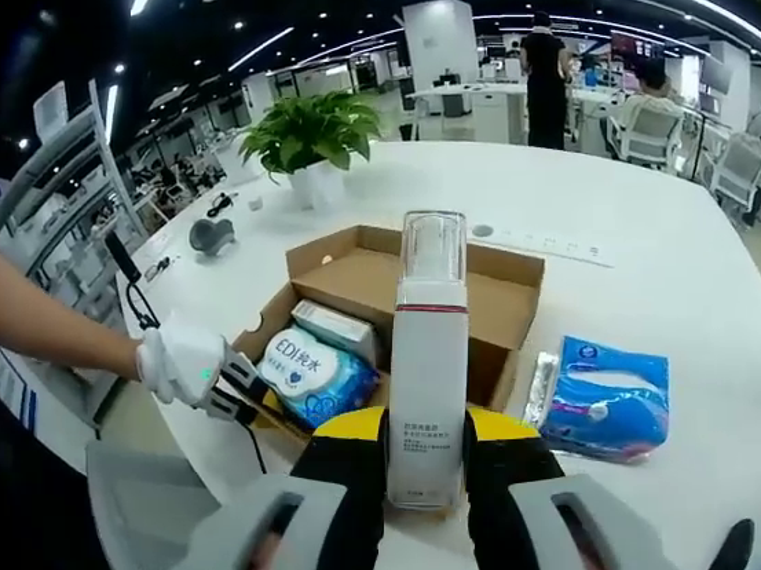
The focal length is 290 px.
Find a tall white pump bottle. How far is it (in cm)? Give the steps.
Pixel: (430, 357)
Edges: (392, 358), (467, 362)
Size in pixels = √((467 - 392)² + (362 - 358)²) = 75 px
Physical size ≈ 2.7 cm
Depth = focal length × physical size / size in pixels = 290 × 2.7 / 75 = 10.4 cm
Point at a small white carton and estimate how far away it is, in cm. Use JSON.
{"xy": [333, 325], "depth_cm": 32.0}
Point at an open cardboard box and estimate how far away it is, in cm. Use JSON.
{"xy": [485, 304], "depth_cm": 31.0}
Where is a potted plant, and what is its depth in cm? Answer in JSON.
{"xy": [308, 143], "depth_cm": 58.4}
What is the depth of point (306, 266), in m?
0.377
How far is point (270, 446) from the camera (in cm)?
27.3
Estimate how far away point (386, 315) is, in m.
0.293
